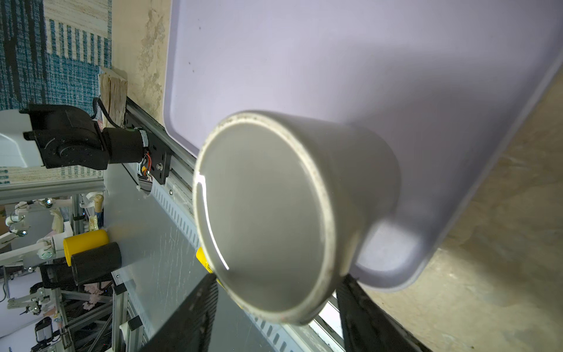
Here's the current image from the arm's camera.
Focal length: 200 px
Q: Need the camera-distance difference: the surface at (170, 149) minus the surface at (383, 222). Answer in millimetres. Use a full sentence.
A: The distance from the camera to the surface at (170, 149) exceeds that to the surface at (383, 222) by 198 mm.
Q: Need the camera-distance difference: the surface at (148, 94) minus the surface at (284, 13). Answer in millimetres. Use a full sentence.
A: The distance from the camera to the surface at (148, 94) exceeds that to the surface at (284, 13) by 202 mm.
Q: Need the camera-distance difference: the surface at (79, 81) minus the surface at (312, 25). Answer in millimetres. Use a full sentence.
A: The distance from the camera to the surface at (79, 81) exceeds that to the surface at (312, 25) by 358 mm.
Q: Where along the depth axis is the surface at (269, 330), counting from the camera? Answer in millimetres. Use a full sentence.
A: In camera coordinates, the surface at (269, 330) has a depth of 239 mm.
